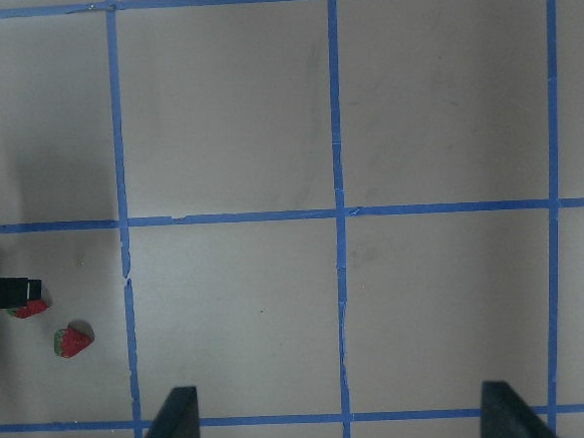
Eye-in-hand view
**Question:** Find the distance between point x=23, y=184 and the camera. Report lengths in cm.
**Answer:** 53.1 centimetres.

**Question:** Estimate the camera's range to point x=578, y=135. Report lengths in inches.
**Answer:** 20.0 inches.

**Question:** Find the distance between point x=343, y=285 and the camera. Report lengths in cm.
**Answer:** 52.8 centimetres.

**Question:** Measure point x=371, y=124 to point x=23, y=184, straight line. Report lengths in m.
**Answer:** 0.397 metres.

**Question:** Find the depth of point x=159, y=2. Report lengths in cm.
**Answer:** 51.4 centimetres.

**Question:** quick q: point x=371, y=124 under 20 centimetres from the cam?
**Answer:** Nope.

